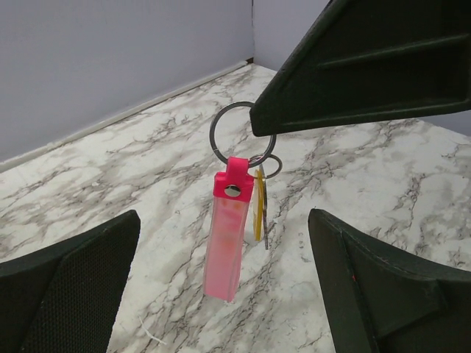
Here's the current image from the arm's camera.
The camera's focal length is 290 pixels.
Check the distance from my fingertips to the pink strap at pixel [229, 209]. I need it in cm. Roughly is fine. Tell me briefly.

From the fingertips, the distance to the pink strap at pixel [229, 209] comes to 1 centimetre.

